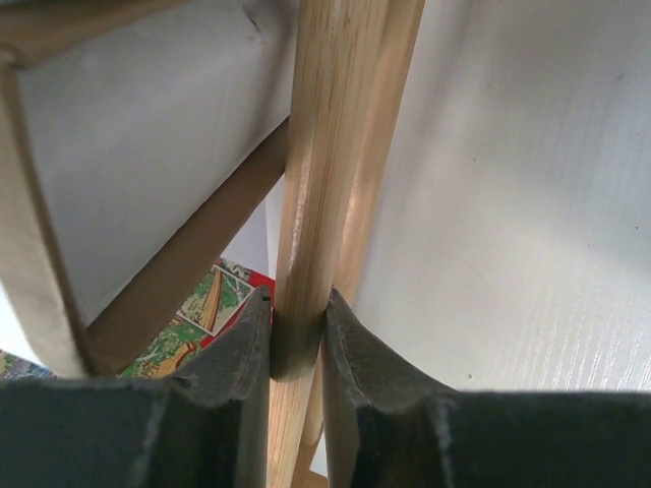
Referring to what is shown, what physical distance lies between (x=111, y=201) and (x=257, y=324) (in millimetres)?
49

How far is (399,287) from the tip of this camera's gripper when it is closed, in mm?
88

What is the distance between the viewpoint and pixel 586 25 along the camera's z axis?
0.120 metres

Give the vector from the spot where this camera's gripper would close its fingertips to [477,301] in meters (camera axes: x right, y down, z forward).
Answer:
(0.069, 0.006, 0.028)

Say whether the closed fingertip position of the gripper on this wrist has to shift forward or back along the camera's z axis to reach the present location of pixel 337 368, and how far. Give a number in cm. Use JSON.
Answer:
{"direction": "back", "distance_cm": 6.6}

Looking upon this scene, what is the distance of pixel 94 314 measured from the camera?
0.239 ft

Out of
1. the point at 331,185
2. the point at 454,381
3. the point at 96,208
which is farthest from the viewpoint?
the point at 454,381

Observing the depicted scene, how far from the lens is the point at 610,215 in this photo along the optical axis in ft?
0.408

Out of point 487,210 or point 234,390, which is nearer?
point 234,390

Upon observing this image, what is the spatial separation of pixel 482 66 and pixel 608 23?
4.2cm

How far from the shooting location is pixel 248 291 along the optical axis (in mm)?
252

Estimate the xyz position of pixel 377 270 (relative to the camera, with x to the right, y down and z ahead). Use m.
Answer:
(0.028, 0.015, 0.239)

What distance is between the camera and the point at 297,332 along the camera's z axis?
121 mm

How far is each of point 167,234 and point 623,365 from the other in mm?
131

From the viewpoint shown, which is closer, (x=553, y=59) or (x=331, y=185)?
(x=331, y=185)

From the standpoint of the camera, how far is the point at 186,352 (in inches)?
8.79

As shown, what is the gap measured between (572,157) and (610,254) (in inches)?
1.18

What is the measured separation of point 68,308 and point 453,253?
0.151m

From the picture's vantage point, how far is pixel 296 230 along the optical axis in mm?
106

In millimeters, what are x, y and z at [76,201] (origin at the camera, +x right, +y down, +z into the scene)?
(-35, -6, 60)

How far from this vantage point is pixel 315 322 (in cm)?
12.1

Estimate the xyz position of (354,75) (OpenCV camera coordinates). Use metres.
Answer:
(0.006, -0.034, 0.089)

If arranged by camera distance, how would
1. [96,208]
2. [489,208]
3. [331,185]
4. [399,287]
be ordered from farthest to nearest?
[399,287]
[489,208]
[331,185]
[96,208]

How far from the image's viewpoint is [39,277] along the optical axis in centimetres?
5.9

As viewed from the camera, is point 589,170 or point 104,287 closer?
point 104,287

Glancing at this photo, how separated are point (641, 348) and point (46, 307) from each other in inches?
5.65

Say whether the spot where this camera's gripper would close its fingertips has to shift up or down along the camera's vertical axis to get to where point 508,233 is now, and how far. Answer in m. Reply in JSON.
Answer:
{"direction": "up", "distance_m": 0.021}
